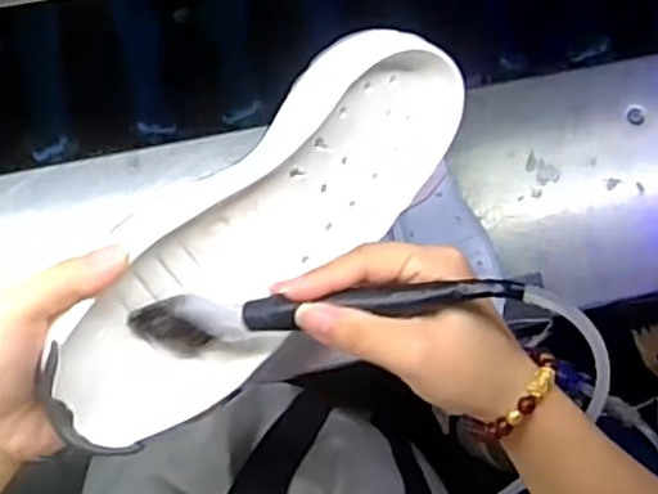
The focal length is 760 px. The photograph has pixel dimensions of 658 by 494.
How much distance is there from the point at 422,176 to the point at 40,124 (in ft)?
1.448

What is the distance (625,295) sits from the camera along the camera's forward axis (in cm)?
71.6

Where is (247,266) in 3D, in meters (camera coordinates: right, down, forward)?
(-0.041, 0.010, 0.380)

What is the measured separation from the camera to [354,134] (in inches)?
15.71

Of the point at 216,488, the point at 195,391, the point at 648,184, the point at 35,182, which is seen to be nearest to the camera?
the point at 195,391

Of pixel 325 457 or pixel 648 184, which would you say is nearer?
pixel 325 457

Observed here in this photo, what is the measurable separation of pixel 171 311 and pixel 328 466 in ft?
0.710

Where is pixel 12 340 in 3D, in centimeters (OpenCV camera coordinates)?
(-12.8, 3.8, 30.7)

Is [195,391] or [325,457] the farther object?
[325,457]

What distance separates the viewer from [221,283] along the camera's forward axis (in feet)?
1.222

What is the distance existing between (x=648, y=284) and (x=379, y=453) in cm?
31.6

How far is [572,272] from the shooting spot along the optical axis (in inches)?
27.82

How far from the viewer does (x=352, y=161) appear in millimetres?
404

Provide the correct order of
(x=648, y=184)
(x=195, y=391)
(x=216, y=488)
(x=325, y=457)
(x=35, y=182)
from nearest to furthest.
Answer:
(x=195, y=391) → (x=216, y=488) → (x=325, y=457) → (x=35, y=182) → (x=648, y=184)

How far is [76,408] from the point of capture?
33.8 cm

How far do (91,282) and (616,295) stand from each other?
1.774ft

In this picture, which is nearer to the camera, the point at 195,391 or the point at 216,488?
the point at 195,391

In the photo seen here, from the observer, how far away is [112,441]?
0.339 metres

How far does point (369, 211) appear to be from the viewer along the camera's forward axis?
41.0 centimetres

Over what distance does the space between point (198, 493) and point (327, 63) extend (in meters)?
0.273

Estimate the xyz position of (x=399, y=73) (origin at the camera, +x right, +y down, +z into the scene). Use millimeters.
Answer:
(37, -92, 409)

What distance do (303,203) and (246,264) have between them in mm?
43

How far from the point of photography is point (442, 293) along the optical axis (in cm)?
31.8
